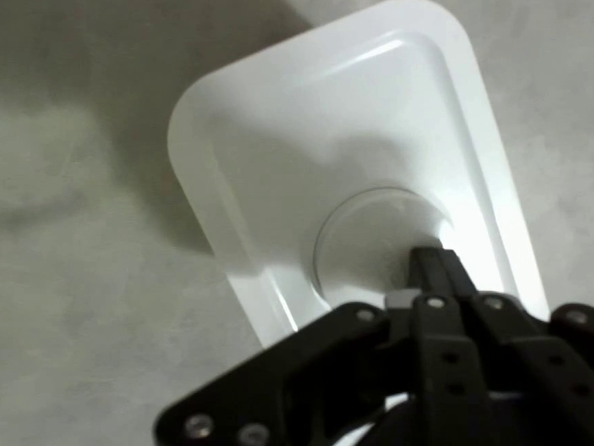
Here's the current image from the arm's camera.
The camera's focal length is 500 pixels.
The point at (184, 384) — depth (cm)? Around 36.9 cm.
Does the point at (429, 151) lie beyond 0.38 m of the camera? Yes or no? No.
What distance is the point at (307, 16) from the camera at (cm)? Around 30.4 cm.
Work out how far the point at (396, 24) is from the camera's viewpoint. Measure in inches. Around 6.6 in.
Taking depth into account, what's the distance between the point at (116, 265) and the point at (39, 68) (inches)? Around 4.9 in.
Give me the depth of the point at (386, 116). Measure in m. Around 0.177 m.
